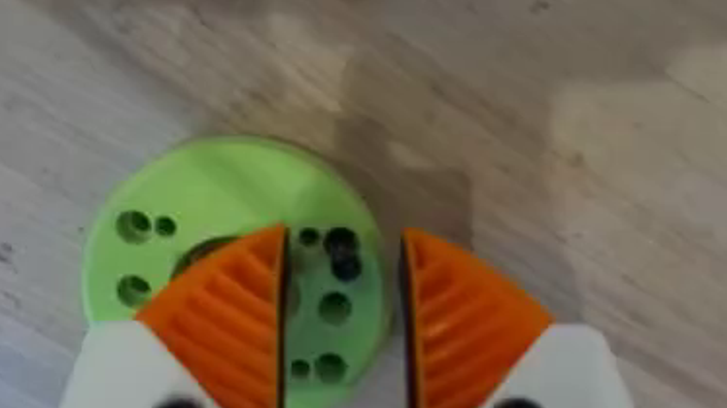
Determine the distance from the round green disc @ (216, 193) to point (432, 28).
Best guess: 0.075 metres.
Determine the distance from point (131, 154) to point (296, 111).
Best guess: 0.051 metres.
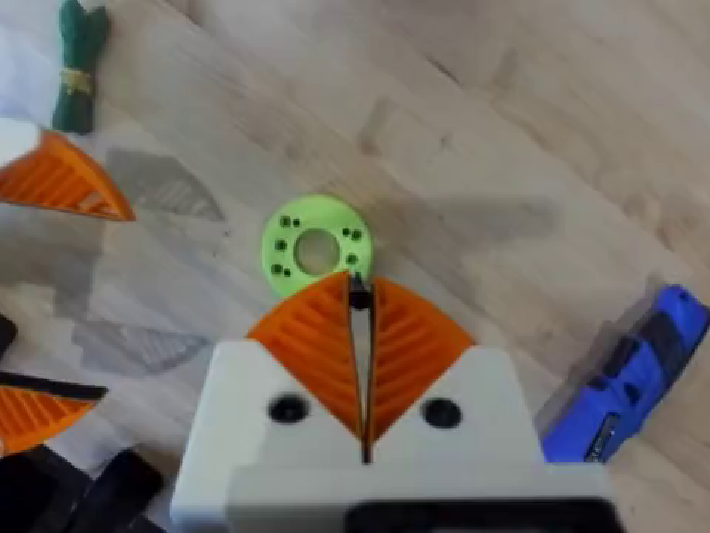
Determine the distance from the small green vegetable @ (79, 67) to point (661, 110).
Best guess: 0.461 metres.
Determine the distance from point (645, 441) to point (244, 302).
Best guess: 0.372 metres.
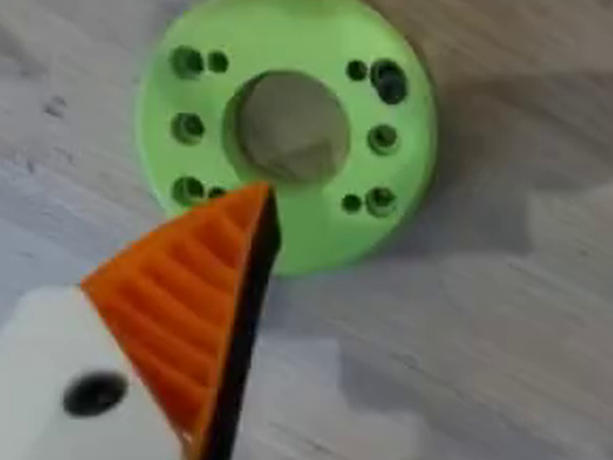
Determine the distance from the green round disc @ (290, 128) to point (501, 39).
Best guess: 0.072 metres.
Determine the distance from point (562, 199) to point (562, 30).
Best guess: 0.055 metres.
